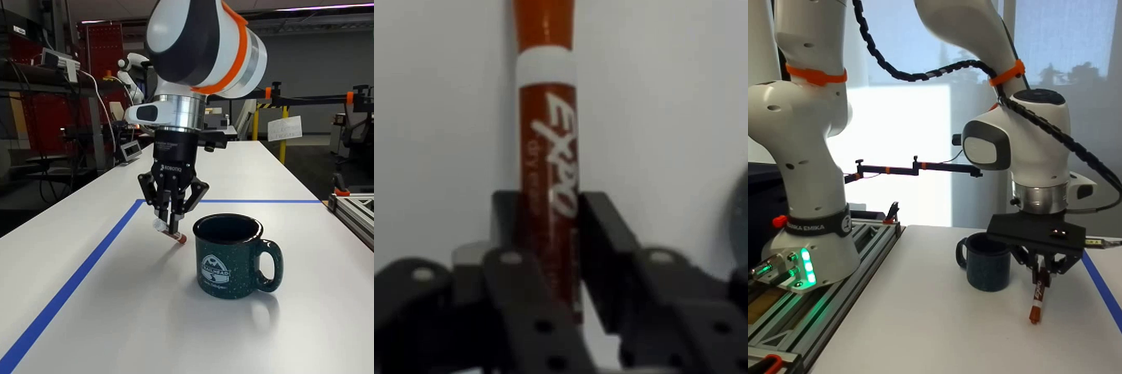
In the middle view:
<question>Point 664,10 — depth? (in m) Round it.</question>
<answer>0.19 metres</answer>
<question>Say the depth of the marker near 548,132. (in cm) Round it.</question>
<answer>16 centimetres</answer>
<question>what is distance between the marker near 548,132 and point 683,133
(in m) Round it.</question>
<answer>0.07 metres</answer>
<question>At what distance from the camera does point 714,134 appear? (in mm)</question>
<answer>219 millimetres</answer>
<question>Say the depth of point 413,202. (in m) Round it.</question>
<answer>0.22 metres</answer>
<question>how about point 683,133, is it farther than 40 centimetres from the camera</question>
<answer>no</answer>
